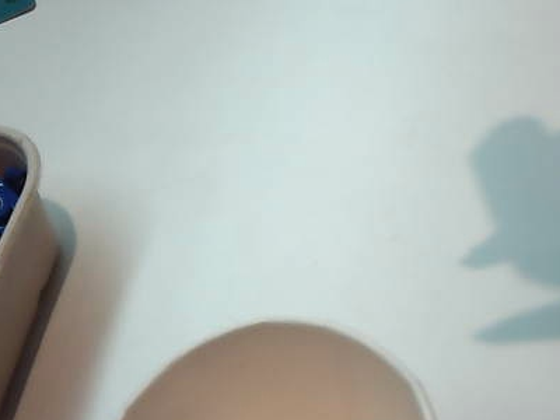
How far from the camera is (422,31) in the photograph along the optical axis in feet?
1.075

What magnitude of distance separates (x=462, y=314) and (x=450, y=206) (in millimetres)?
50

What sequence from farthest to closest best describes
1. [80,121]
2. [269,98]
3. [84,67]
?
[84,67] → [80,121] → [269,98]

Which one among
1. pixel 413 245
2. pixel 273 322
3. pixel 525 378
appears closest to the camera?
pixel 273 322

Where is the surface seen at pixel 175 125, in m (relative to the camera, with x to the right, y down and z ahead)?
(-0.053, -0.043, 0.328)

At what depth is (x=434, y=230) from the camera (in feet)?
0.825

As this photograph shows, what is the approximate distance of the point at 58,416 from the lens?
0.791 feet

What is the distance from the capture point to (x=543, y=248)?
235 millimetres

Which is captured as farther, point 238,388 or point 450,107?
point 450,107

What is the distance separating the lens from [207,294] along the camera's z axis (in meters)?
0.259

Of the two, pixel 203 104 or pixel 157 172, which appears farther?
pixel 203 104

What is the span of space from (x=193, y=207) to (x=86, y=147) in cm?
8.0

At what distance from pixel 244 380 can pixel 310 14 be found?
0.254 m

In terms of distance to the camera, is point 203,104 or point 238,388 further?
point 203,104

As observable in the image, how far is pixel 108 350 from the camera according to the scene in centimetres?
25.4

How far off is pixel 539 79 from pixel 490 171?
59mm

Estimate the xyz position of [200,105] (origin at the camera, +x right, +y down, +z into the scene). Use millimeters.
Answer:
(-40, -53, 332)

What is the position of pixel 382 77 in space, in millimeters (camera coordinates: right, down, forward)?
(51, -65, 313)

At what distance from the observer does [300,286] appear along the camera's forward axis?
25.0 centimetres

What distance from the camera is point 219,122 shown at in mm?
321

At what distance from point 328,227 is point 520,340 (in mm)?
89

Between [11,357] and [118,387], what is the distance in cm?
4.3

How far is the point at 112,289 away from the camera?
10.72 inches
